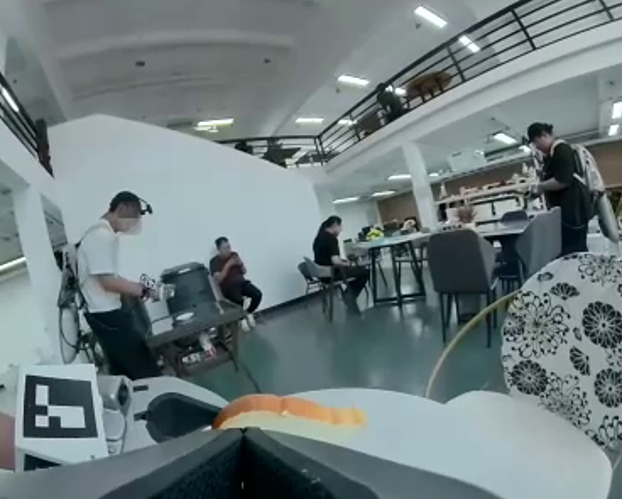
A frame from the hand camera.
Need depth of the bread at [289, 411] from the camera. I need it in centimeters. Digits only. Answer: 19.1
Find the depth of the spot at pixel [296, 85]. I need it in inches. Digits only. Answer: 234.8
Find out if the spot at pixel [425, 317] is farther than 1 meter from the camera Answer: Yes
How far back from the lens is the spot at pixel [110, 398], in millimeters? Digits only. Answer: 135
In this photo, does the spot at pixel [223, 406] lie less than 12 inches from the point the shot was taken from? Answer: Yes
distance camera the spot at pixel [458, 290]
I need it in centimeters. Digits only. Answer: 164.8
